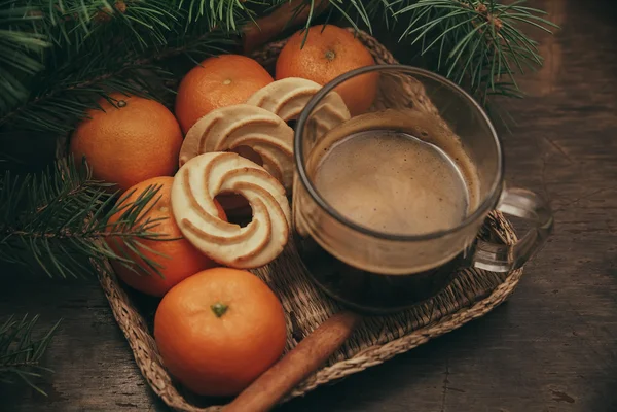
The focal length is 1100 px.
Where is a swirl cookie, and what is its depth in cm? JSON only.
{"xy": [222, 232], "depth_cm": 49.7}
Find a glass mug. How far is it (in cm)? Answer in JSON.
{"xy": [405, 254], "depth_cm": 46.3}
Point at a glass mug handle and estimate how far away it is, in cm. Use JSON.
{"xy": [523, 244], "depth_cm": 49.6}
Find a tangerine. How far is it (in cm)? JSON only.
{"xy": [219, 331], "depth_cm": 47.4}
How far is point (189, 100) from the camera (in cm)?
54.2
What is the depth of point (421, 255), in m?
0.47
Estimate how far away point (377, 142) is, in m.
0.52
